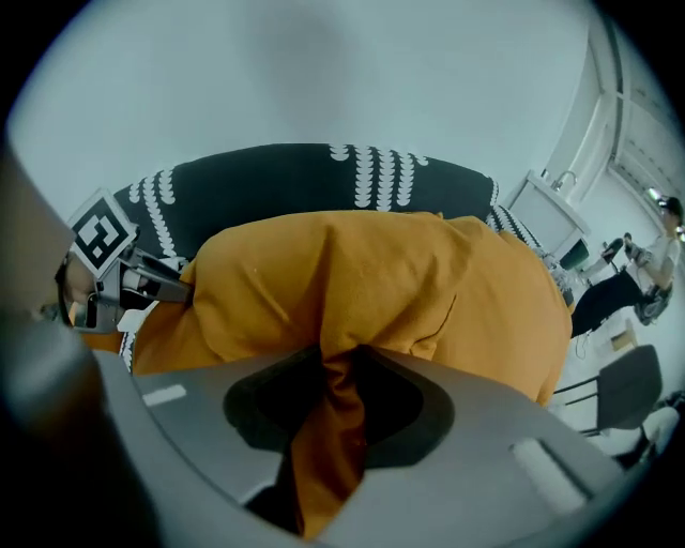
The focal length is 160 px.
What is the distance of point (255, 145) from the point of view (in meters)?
0.318

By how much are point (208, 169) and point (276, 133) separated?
0.193m

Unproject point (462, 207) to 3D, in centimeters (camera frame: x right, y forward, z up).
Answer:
(46.9, 52.2, 24.8)

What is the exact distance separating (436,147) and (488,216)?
43.2 cm

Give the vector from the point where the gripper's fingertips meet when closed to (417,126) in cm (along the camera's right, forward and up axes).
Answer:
(23.5, 26.0, 48.9)

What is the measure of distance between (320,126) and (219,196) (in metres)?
0.311

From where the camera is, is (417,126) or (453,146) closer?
(417,126)

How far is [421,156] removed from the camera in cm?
42.2

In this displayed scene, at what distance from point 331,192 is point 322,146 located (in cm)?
11.9

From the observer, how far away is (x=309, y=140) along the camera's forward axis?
35.1cm

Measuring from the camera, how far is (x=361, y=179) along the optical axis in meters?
0.399

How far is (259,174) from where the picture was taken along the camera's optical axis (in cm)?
33.2

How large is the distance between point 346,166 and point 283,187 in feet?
0.558

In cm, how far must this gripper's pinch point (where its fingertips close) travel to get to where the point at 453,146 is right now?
71.4

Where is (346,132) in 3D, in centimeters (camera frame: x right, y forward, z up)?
(0.9, 35.5, 37.2)

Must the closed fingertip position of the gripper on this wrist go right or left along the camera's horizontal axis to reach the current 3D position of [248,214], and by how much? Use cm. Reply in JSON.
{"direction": "left", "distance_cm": 23.8}

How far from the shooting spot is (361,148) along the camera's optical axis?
14.30 inches

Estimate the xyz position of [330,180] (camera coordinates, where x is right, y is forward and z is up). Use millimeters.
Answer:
(-33, 383, 232)

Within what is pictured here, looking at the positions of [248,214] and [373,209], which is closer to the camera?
[248,214]

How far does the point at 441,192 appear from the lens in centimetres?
46.8

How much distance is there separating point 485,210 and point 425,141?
43.1 centimetres

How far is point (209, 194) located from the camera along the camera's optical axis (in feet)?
1.033

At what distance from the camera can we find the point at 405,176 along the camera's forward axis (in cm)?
41.9
